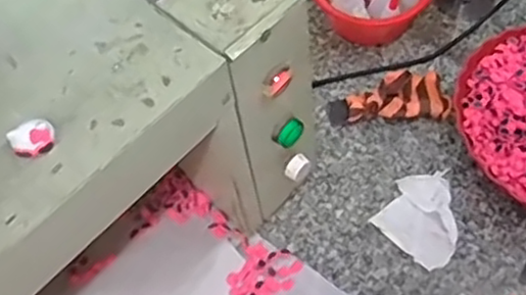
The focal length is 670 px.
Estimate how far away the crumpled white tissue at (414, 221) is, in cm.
70.7
